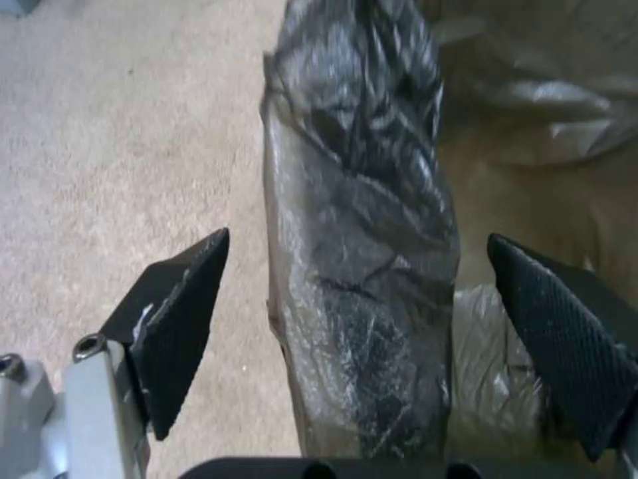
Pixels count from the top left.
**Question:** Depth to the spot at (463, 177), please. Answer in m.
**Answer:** Somewhere near 0.275 metres.

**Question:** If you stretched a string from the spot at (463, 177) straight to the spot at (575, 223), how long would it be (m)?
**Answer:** Best guess: 0.084 metres.

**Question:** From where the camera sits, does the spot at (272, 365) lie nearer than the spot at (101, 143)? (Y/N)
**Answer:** Y.

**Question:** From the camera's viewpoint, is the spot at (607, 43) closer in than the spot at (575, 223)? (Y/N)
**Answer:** Y.

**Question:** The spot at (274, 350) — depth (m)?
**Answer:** It's about 0.302 metres away.

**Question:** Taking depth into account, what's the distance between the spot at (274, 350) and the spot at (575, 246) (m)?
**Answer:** The distance is about 0.255 metres.

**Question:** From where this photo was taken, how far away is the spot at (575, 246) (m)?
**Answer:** Looks like 0.253 metres.

